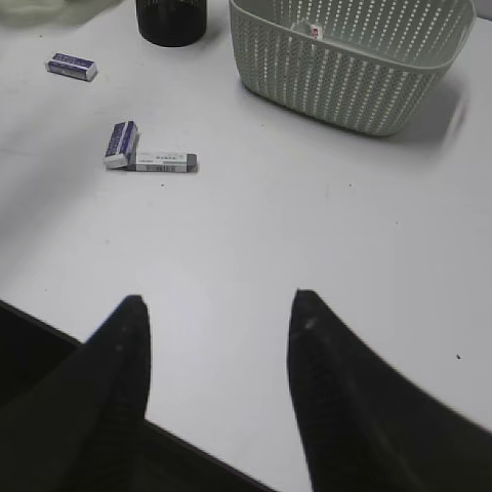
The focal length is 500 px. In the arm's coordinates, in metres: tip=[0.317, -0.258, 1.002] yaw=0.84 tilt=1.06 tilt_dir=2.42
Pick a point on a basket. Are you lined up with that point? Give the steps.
Basket: pixel (363, 77)
Where the gripper would land if lowered straight down: (225, 491)
Gap right in the image ≈ 0.119 m
Gap up in the image ≈ 0.294 m
Image right, in the arm's axes = (cos(yaw), sin(yaw)) = (cos(0.84), sin(0.84)) = (0.667, 0.745)
Image up, in the arm's axes = (-sin(yaw), cos(yaw)) = (-0.745, 0.667)
Move = gap right × image right + gap up × image up = 0.119 × (0.667, 0.745) + 0.294 × (-0.745, 0.667) = (-0.140, 0.285) m
Goal = tip + move = (0.317, -0.258) + (-0.140, 0.285) = (0.177, 0.027) m
Distance to move = √((-0.140)² + 0.285²) = 0.318 m
Lined up (within 0.02 m)? 0.318 ≥ 0.02, so no
